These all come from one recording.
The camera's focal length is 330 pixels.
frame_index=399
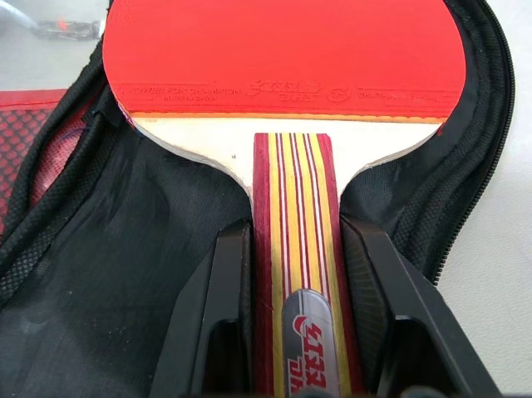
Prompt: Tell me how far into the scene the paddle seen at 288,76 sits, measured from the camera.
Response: approx. 120 millimeters

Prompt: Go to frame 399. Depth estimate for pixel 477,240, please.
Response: approx. 123 millimeters

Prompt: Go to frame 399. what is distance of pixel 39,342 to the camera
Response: approx. 96 millimeters

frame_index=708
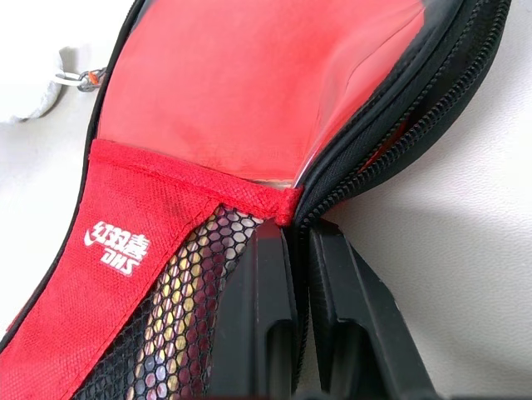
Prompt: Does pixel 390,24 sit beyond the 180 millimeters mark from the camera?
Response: no

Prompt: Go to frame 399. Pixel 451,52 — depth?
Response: approx. 130 millimeters

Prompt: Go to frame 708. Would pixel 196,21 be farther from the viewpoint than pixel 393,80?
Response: yes

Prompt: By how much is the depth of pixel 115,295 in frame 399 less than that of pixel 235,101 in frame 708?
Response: 23 millimeters

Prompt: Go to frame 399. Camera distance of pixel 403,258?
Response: approx. 70 millimeters

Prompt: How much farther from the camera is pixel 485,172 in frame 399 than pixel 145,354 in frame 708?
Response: 33 millimeters

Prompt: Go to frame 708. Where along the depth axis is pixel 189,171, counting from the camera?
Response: approx. 117 millimeters

